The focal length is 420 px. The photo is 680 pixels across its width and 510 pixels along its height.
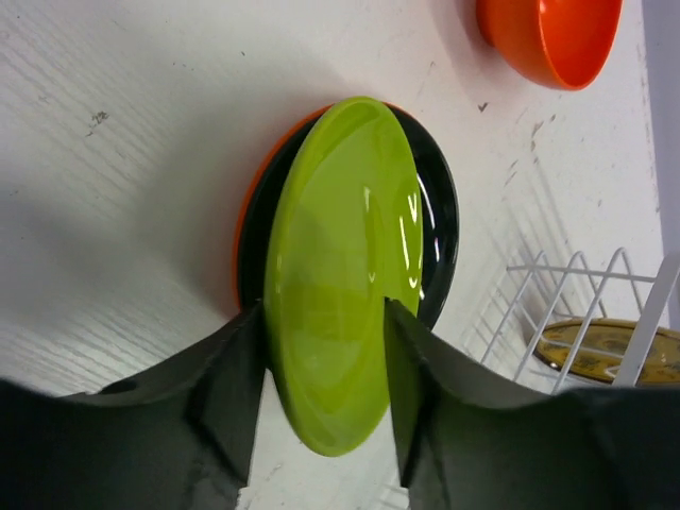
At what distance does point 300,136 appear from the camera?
0.17 metres

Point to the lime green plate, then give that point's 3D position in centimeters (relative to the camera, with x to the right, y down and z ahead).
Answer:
(340,243), at (-0.3, -0.6, 17.6)

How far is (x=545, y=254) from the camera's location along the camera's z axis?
15.67 inches

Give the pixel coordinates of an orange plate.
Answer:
(240,220)

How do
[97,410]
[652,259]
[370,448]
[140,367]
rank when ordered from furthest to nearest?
[652,259] > [370,448] > [140,367] > [97,410]

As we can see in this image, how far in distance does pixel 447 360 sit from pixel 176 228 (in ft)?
0.42

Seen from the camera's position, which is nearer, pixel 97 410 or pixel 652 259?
pixel 97 410

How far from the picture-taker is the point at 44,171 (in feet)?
0.45

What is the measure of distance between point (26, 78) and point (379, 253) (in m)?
0.15

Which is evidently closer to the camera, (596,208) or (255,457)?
(255,457)

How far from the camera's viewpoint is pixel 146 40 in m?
0.15

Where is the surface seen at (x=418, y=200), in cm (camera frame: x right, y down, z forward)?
(3.7, -3.0, 21.8)

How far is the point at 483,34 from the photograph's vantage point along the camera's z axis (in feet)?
0.88

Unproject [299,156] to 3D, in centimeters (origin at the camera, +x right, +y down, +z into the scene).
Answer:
(-1.6, -3.5, 14.1)

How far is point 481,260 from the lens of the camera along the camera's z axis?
1.067ft

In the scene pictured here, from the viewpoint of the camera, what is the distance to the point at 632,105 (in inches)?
18.49

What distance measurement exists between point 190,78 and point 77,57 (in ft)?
0.12

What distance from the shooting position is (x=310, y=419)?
0.16 metres

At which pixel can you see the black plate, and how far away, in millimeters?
(439,201), 247 millimeters
